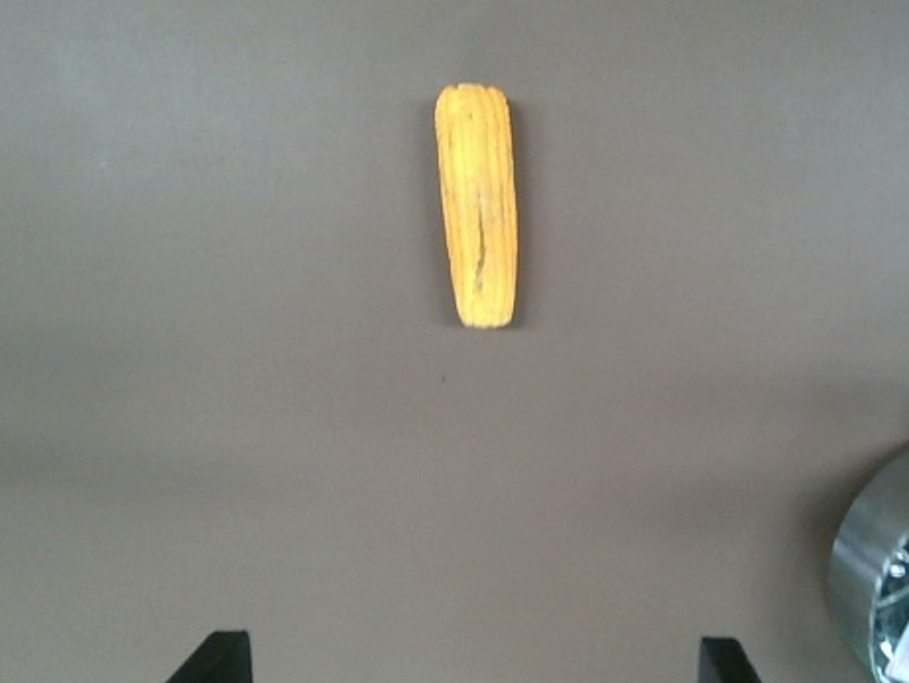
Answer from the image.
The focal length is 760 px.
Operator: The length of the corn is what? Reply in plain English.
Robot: Looks like 0.153 m.
